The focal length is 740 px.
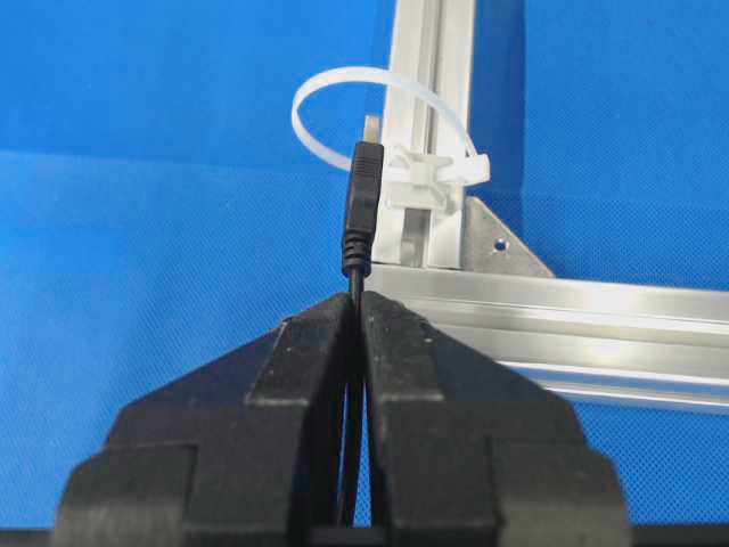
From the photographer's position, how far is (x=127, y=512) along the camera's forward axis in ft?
0.213

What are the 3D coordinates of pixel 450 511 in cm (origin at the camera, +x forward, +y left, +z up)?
(6.6, -0.8, -2.0)

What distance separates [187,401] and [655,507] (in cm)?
18.2

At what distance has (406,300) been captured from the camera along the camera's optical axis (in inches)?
8.88

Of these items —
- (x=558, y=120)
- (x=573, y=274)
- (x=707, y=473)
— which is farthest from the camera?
(x=558, y=120)

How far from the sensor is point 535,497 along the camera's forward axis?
0.067 metres

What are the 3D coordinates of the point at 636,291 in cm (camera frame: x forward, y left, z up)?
(22.3, -8.3, -0.2)

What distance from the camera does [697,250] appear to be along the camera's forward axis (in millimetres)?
260

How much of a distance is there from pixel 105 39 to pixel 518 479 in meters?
0.302

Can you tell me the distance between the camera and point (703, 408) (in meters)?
0.226

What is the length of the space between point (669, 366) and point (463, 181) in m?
0.084

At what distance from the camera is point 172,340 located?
9.88 inches

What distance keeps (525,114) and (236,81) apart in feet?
0.385

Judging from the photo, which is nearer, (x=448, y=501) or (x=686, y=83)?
(x=448, y=501)

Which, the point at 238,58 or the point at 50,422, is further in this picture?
the point at 238,58

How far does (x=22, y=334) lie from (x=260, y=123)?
0.118m

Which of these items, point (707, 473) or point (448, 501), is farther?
point (707, 473)

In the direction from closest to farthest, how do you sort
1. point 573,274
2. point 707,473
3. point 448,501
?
point 448,501 < point 707,473 < point 573,274

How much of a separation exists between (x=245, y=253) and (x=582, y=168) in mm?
129

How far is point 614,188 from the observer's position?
10.74 inches

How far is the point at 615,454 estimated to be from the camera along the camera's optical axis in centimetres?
22.7

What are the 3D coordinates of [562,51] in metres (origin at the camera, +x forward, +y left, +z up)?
(0.303, -0.083, 0.095)

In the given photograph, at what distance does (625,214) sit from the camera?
0.267 meters
